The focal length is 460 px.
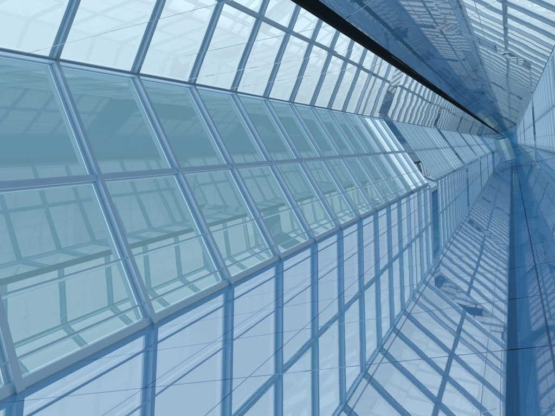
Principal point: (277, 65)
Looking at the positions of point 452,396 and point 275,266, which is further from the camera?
point 275,266

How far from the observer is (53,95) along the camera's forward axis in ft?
178

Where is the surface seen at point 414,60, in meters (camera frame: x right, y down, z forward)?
(3.44, -0.10, 11.53)

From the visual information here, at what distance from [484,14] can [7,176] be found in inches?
2267

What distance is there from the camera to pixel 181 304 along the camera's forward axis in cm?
701

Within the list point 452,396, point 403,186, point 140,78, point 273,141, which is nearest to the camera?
point 452,396

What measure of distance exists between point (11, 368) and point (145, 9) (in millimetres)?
4140

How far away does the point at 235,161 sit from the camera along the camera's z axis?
39.6m

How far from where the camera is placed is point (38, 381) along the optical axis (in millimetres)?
4841

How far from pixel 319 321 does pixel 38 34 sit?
531 centimetres

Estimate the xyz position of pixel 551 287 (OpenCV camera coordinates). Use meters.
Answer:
(2.09, 1.70, 3.51)

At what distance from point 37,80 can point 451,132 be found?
5121cm

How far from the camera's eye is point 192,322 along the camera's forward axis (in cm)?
579

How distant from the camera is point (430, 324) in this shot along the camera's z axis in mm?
3406

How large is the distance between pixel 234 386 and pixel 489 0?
8.82 m

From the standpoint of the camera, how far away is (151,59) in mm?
8648

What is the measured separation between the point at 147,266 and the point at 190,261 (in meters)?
6.01

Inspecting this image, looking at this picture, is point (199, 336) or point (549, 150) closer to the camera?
point (199, 336)

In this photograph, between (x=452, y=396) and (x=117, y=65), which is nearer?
(x=452, y=396)

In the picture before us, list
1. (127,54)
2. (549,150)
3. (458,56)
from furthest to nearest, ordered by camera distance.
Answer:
(549,150)
(458,56)
(127,54)

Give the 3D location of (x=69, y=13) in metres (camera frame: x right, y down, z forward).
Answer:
(-2.66, -0.66, 5.86)

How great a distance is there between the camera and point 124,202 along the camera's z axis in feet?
158

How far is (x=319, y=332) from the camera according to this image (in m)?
3.92
